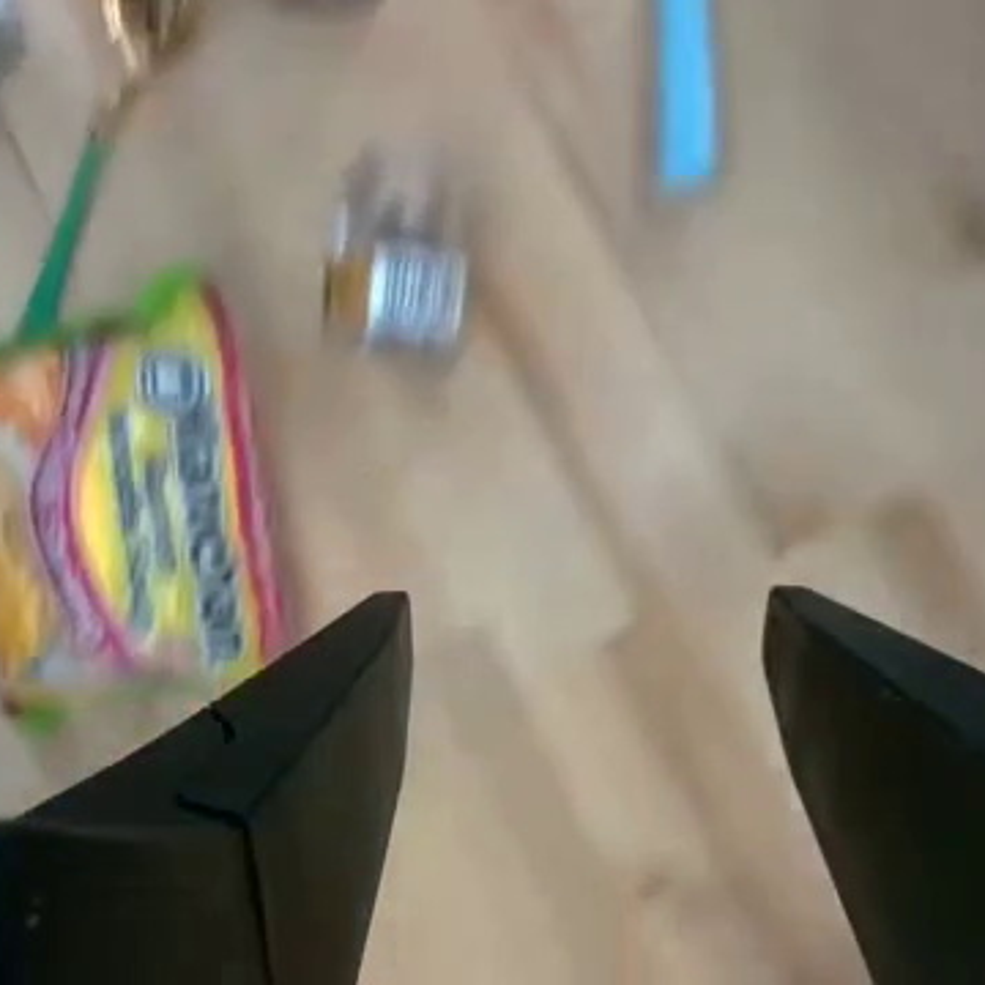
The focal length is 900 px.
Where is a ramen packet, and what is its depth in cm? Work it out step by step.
Pixel: (99, 409)
Endpoints: (83, 321), (143, 689)
Size in the image = sqrt((143 - 83)^2 + (689 - 321)^2) = 373 px
Real size: about 11.9 cm
Depth = focal length * real size / size in the image = 900 * 11.9 / 373 = 28.7 cm
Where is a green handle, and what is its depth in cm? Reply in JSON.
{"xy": [45, 302], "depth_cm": 33.1}
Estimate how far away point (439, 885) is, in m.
0.290
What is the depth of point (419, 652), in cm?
28.6
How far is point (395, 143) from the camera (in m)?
0.276
